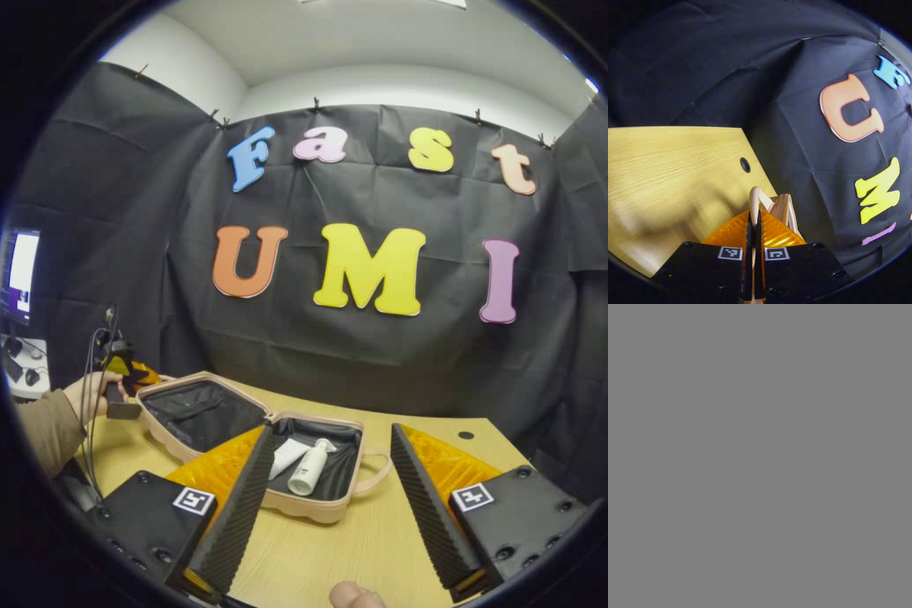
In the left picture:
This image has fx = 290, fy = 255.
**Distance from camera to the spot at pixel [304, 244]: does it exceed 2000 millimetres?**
no

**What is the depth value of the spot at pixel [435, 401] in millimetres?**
approximately 895 millimetres

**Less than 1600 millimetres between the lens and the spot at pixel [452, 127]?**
yes

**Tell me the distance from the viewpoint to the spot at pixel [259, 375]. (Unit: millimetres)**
approximately 1112 millimetres

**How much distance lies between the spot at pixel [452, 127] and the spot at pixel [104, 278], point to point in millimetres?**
approximately 1594 millimetres

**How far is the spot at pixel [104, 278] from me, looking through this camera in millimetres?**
approximately 974 millimetres

